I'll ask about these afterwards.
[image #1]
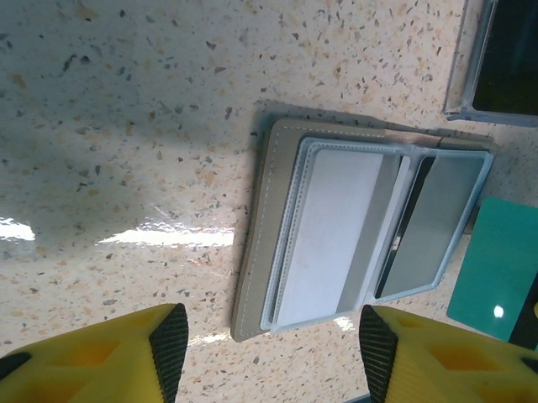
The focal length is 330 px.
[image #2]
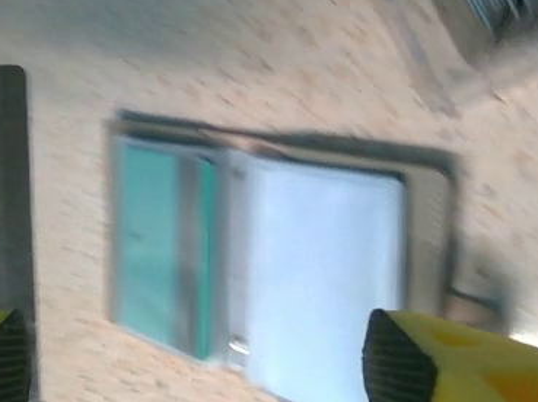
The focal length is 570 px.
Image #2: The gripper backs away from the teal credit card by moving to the right.
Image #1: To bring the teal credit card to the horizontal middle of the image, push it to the left.
